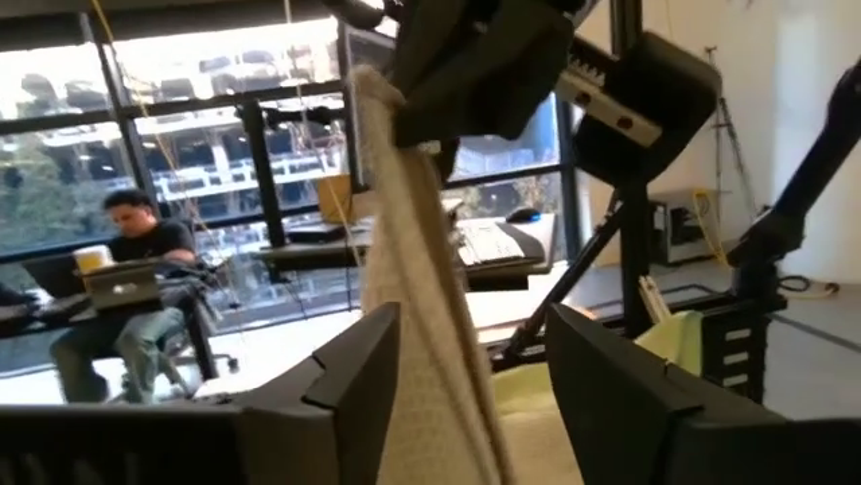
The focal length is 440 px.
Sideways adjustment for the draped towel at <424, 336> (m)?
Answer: 0.013 metres left
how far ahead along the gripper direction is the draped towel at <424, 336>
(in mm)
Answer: 27 millimetres
